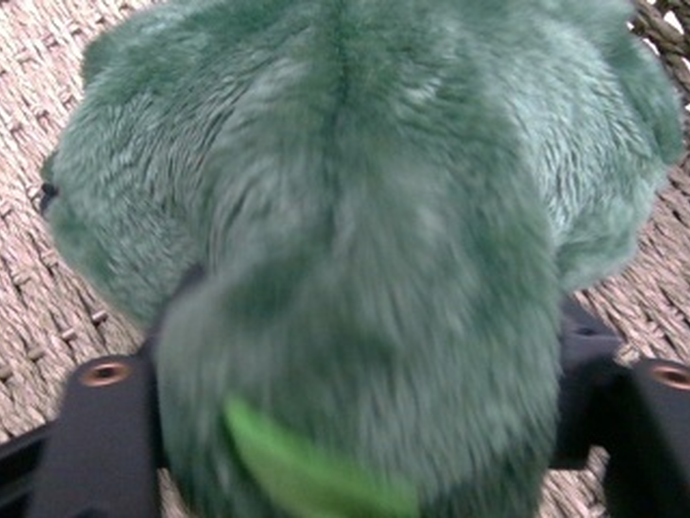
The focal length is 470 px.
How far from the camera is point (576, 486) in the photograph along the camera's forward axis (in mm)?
136

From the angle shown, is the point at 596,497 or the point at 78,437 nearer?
the point at 78,437

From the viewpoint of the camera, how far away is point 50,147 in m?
0.158

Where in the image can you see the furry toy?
(346,203)

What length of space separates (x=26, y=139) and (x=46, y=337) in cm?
7.2

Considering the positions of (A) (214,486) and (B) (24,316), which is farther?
(B) (24,316)

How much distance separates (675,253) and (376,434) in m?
0.147

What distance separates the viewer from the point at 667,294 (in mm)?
159

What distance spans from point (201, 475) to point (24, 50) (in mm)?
178

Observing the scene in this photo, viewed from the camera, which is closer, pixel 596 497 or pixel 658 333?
pixel 596 497

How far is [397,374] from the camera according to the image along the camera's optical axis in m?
0.065

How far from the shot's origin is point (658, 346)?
0.155 metres

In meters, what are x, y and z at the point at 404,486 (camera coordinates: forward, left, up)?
(0.063, -0.008, -0.030)

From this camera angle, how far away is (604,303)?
15.7 centimetres

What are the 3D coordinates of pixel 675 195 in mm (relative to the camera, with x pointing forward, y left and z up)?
(166, -113, 22)

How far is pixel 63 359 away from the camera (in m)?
0.142

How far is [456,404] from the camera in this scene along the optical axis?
0.066 meters

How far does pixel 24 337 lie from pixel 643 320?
0.199 m
